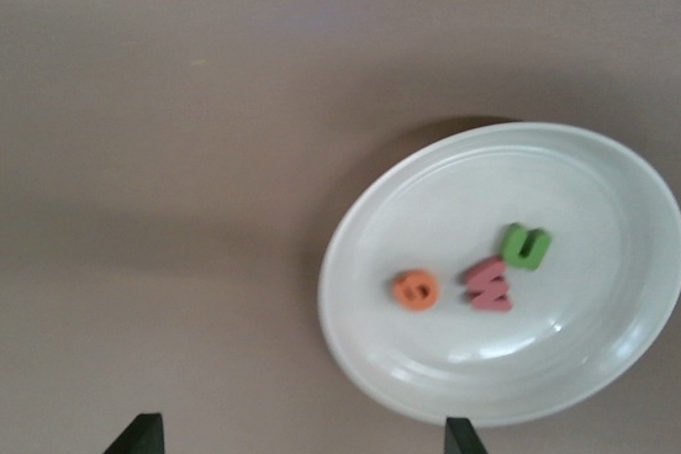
### how much to move the arm left or right and up or down so it lines up with the beige plate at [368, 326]
(Unit: m)
0.029 to the right; 0.000 up

### Would moving the gripper 0.05 m in its pointing direction leave it still before the beige plate? Return a boolean.
true

